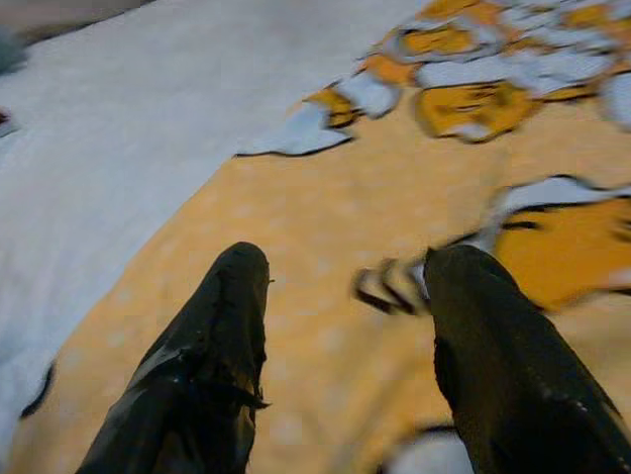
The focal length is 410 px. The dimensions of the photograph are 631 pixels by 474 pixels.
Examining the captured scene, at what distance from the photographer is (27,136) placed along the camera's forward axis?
1.444ft

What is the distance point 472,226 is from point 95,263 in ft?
0.846

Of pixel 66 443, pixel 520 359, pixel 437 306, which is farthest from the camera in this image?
pixel 66 443

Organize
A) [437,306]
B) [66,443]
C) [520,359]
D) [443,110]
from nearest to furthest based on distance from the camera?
1. [520,359]
2. [437,306]
3. [66,443]
4. [443,110]

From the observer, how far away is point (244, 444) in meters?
0.073

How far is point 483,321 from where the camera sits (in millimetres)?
71

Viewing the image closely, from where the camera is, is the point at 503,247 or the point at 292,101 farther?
the point at 292,101

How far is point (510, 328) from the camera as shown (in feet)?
0.218

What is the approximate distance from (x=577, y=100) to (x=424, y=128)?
0.481ft

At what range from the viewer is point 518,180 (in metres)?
0.281

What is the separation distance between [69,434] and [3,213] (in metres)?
0.235

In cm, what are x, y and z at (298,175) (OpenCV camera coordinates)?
(-1.3, -4.7, 31.0)

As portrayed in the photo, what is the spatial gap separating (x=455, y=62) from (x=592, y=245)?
11.70 inches

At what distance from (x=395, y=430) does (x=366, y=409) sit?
13 mm

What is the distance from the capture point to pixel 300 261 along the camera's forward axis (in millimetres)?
239

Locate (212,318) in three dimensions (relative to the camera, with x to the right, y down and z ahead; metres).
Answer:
(-0.018, 0.014, 0.069)

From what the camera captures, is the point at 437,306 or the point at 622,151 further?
the point at 622,151

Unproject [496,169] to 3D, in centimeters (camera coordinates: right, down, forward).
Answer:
(13.3, -5.0, 29.5)

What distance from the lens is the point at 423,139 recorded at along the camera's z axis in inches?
13.18

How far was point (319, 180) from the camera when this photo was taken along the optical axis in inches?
11.98

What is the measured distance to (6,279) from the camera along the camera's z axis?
0.282m

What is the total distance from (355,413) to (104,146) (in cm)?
37.9

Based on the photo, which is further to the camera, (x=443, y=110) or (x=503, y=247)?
(x=443, y=110)
